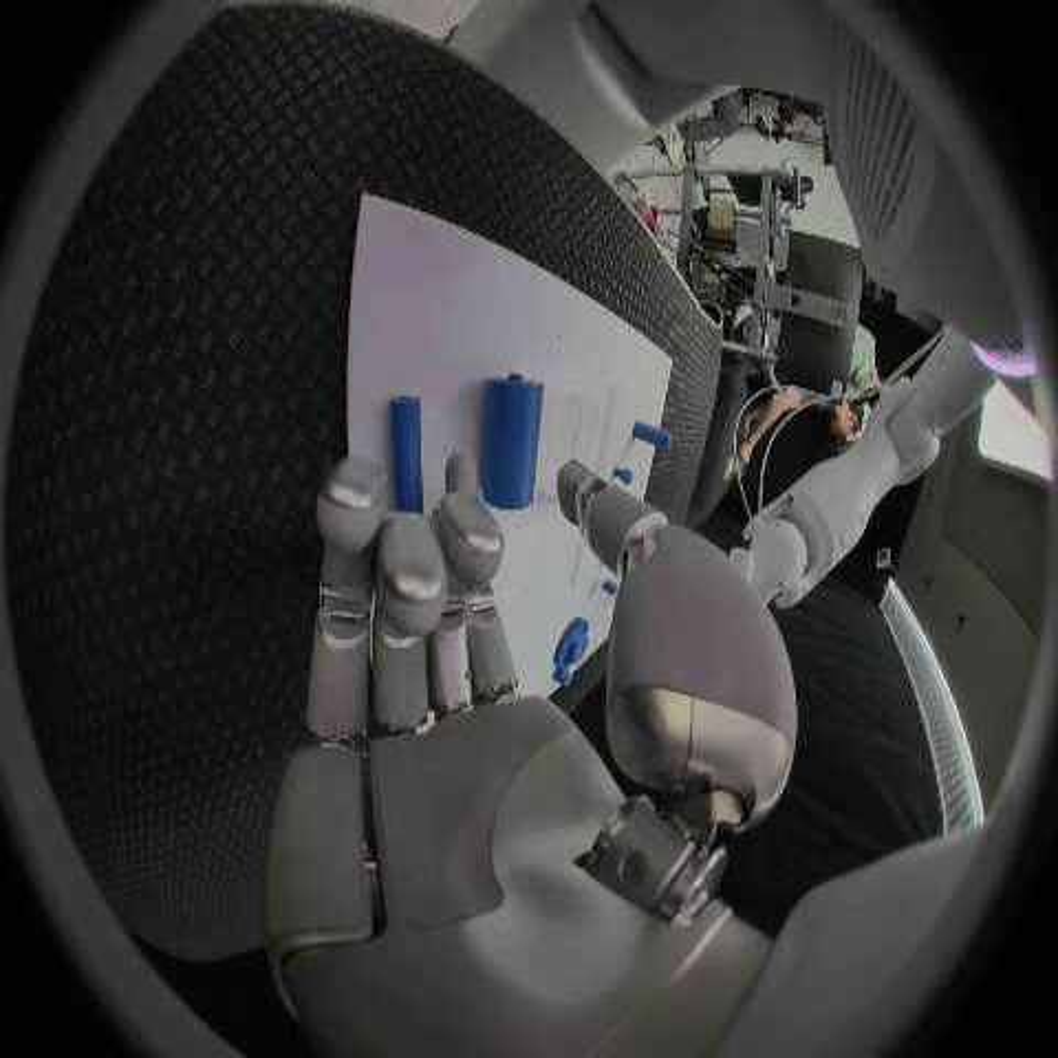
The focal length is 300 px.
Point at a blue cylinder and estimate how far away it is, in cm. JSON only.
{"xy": [512, 406], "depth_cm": 15.2}
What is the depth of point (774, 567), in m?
0.294
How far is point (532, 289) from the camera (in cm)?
16.2
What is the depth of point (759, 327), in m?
0.817
